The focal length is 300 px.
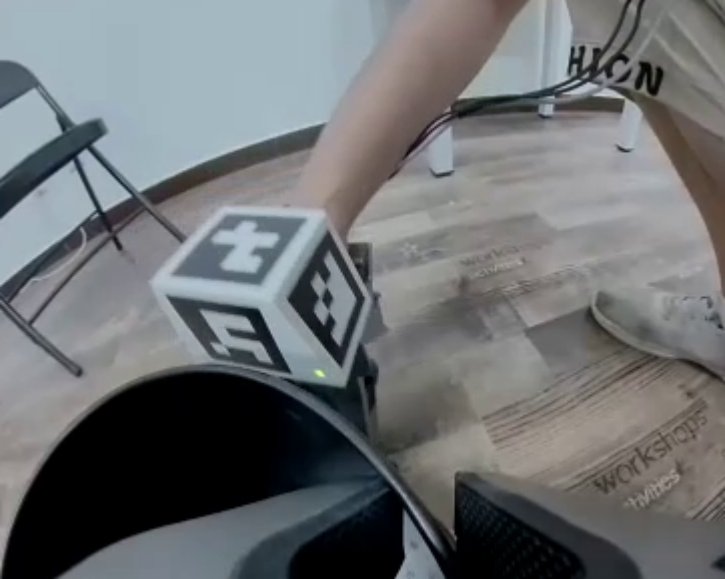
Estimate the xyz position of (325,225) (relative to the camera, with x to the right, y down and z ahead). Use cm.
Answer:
(-1.8, -3.1, 15.1)

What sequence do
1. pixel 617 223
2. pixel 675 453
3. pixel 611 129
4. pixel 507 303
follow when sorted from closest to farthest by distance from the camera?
pixel 675 453 < pixel 507 303 < pixel 617 223 < pixel 611 129

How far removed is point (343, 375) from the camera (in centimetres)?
14.9

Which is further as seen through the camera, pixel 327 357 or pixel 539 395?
pixel 539 395

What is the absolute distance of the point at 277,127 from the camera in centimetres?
122.1

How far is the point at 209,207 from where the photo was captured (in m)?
1.04

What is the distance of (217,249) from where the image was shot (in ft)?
0.46

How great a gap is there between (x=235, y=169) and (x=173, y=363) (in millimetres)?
1024

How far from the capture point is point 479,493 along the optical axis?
0.265ft

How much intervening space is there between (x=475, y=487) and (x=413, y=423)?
0.26 meters

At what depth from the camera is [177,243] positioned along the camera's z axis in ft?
2.93

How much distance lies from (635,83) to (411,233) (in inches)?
18.22

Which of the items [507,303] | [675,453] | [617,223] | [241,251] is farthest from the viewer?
[617,223]

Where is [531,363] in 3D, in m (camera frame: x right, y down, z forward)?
(0.214, 0.093, 0.336)

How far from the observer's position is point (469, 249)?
0.53 meters

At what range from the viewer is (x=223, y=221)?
15.6cm

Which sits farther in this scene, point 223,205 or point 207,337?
point 223,205

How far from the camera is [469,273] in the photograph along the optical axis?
484 millimetres

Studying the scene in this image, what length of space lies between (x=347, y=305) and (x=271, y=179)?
104.8cm

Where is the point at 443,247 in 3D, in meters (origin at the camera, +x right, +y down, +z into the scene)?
(0.150, -0.081, 0.552)

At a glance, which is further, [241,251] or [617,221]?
[617,221]

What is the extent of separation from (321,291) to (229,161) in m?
1.36

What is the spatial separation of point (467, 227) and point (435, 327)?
27.1 centimetres
